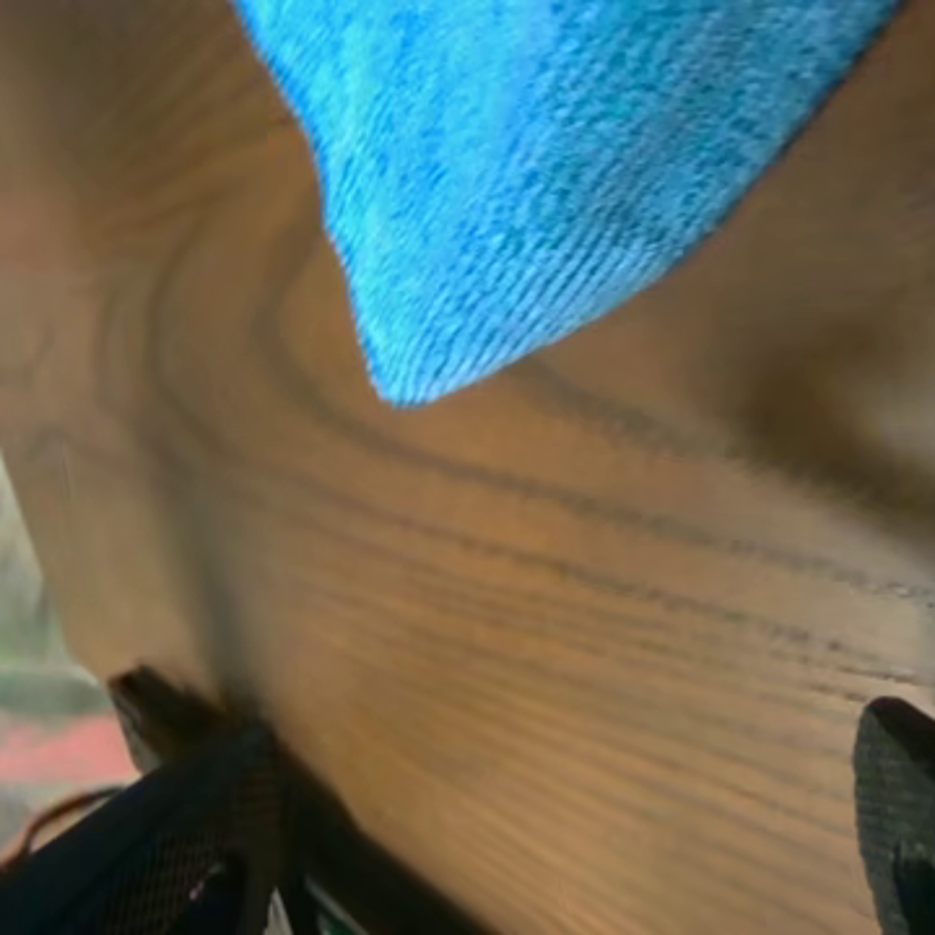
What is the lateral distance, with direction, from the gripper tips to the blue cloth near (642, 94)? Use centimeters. 1.0 cm to the right.
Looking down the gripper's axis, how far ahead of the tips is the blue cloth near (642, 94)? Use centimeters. Around 3.0 cm.
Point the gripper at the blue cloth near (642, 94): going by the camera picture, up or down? Up.
